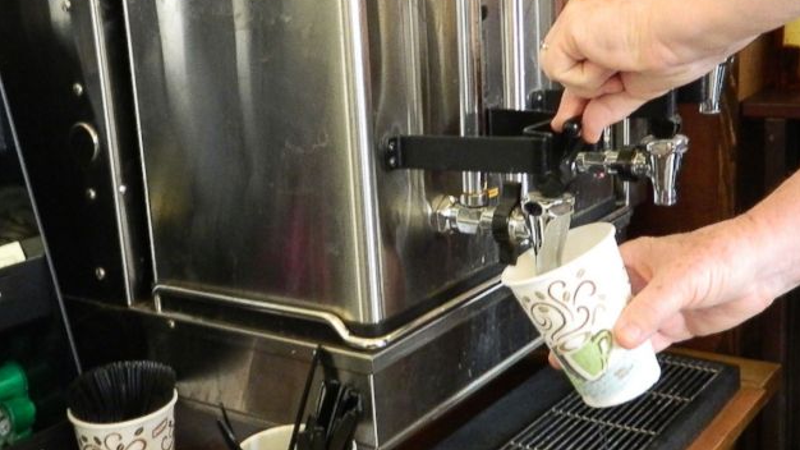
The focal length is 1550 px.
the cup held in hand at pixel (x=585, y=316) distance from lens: 0.991 m
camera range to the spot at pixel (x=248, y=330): 1.167 m
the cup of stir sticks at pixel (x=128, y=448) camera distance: 1.121 m
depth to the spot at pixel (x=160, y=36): 1.170 m
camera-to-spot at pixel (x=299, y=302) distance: 1.142 m
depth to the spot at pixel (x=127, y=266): 1.239 m
